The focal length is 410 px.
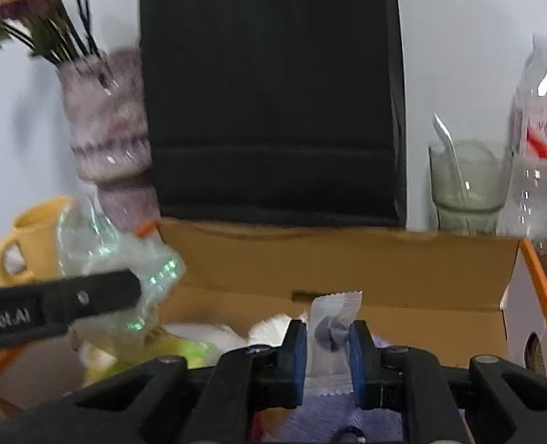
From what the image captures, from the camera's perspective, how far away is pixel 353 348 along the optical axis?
10.8 centimetres

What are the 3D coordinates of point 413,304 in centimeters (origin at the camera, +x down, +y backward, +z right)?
(7.0, -33.0, 11.7)

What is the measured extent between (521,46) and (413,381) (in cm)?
40.2

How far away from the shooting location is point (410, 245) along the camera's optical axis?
30.6cm

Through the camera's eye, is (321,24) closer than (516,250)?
No

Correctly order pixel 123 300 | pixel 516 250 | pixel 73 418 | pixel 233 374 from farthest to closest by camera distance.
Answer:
pixel 516 250 → pixel 123 300 → pixel 233 374 → pixel 73 418

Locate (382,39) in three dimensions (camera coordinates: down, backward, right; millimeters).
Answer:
(-140, -285, 79)

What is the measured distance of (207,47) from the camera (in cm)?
36.1

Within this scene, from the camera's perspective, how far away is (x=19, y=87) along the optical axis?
25.62 inches

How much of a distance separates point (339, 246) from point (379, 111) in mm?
114

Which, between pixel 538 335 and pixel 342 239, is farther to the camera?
pixel 342 239

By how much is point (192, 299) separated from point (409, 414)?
0.34 meters

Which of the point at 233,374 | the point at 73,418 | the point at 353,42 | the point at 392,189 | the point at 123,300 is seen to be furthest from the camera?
the point at 392,189

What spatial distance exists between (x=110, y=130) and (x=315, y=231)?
26.9cm

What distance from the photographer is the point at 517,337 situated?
24.7cm

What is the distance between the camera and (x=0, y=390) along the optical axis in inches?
8.09

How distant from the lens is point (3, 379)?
0.21 m

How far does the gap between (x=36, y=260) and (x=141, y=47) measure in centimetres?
27.1

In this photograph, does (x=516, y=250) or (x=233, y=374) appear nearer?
(x=233, y=374)

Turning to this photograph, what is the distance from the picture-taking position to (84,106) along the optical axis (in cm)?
42.5

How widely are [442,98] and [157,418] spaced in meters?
0.42

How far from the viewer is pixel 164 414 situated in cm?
7.2

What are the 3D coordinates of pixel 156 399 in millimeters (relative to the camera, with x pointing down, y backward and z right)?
(34, -72, -23)
